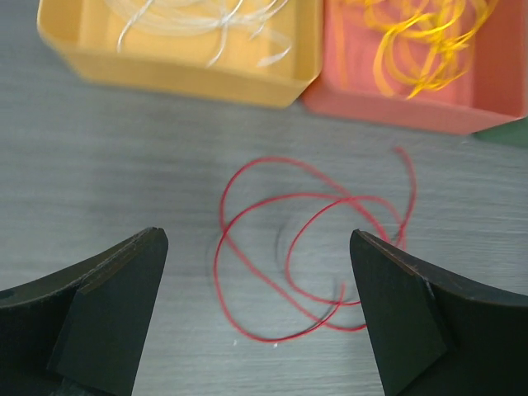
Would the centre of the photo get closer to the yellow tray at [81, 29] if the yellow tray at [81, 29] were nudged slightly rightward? yes
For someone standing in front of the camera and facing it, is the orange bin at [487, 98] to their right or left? left
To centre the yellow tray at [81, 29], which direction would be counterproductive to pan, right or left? right
